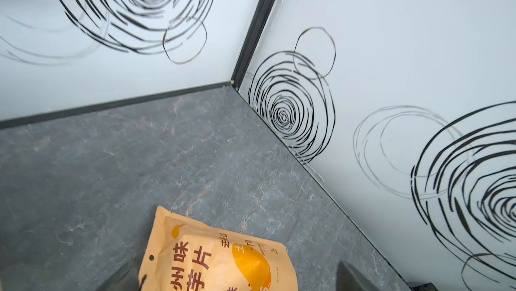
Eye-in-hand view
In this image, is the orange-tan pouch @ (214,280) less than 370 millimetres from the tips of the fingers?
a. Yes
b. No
a
